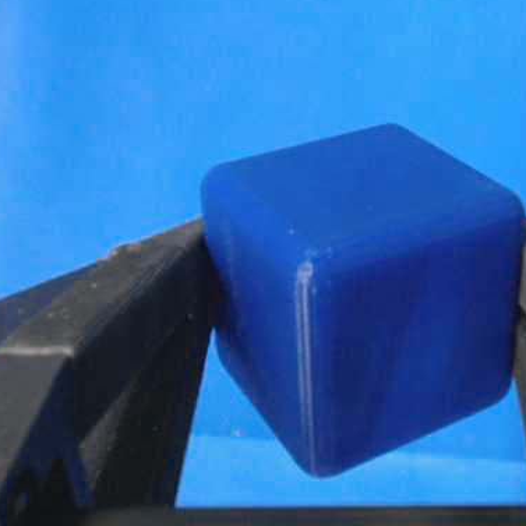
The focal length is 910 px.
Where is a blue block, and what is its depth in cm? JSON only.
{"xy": [366, 250], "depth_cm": 12.4}
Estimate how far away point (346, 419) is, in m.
0.132
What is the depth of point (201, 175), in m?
0.293
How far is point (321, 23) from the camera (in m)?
0.313
